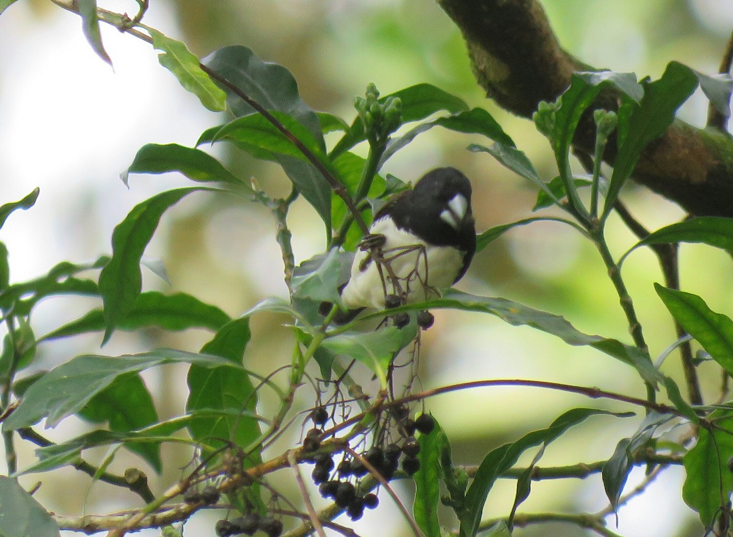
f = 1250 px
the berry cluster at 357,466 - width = 52 millimeters
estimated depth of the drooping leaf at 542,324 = 531 millimeters
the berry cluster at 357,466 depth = 571 millimeters
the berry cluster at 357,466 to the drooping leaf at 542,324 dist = 111 millimeters
